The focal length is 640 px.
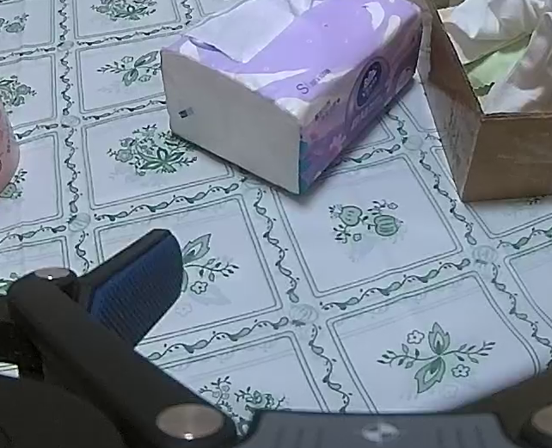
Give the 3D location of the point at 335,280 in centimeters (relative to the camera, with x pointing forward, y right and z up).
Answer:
(31.8, 2.9, -2.8)

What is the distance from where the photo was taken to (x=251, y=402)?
281 mm

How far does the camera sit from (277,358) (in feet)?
0.966

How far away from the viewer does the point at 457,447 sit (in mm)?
61

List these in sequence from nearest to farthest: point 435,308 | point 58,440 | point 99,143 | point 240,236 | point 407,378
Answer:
point 58,440
point 407,378
point 435,308
point 240,236
point 99,143

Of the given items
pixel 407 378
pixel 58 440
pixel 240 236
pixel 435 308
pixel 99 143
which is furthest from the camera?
pixel 99 143

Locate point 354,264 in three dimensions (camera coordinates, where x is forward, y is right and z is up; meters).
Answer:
(0.324, 0.039, -0.021)

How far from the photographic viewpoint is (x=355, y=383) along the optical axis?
0.284 meters

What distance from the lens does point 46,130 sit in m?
0.388

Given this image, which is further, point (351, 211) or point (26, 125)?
point (26, 125)

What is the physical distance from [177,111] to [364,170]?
11.1cm

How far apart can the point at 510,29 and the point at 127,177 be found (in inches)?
9.66

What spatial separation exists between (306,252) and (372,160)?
0.241 ft

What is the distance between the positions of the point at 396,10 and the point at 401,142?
78 mm

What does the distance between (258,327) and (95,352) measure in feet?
0.747

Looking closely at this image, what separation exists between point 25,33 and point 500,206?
360 mm

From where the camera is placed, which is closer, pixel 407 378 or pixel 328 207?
pixel 407 378

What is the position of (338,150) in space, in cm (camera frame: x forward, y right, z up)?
(35.1, 3.4, 4.0)

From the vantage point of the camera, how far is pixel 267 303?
0.312m

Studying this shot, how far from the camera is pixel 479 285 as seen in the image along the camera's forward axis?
0.314 m

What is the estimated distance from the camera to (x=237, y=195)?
0.350 meters

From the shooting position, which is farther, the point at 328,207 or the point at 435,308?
the point at 328,207

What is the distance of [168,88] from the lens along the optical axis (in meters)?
0.352
